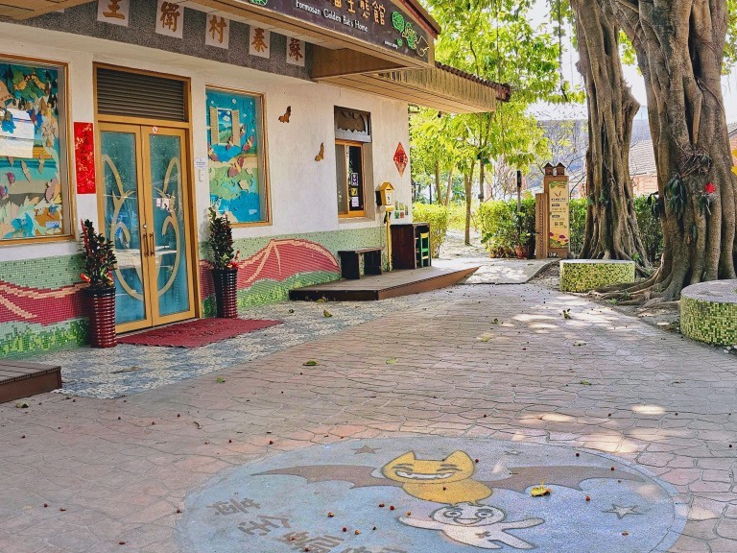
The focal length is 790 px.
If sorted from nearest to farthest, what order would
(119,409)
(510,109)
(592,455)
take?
(592,455) → (119,409) → (510,109)

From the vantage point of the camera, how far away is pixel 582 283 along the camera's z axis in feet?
38.0

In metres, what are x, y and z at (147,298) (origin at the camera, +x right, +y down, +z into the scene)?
(-2.44, 0.24, 8.79)

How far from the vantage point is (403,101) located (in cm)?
1412

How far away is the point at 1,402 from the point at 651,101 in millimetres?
8188

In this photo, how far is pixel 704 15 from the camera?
9.64m

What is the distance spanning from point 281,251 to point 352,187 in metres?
2.69

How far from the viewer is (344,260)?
1240cm

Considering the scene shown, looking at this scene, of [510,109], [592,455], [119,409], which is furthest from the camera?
[510,109]

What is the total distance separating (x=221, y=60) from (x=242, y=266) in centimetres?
260

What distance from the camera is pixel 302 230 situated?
450 inches

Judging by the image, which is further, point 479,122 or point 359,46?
point 479,122

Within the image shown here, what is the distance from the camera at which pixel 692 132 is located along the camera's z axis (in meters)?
9.57

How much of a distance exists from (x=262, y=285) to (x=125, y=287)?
2.40 meters

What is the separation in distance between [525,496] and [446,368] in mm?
2963

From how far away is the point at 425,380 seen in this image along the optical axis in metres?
6.24

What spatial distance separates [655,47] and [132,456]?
26.2 ft

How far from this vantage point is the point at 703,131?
9549 millimetres

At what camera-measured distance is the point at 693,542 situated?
3.15 metres

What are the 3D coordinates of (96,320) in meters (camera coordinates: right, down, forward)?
(-2.68, 0.43, 7.83)

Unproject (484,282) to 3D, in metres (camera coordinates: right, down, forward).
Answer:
(1.95, 0.10, 13.39)

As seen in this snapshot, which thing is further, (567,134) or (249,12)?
(567,134)

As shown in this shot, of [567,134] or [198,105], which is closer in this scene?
[198,105]
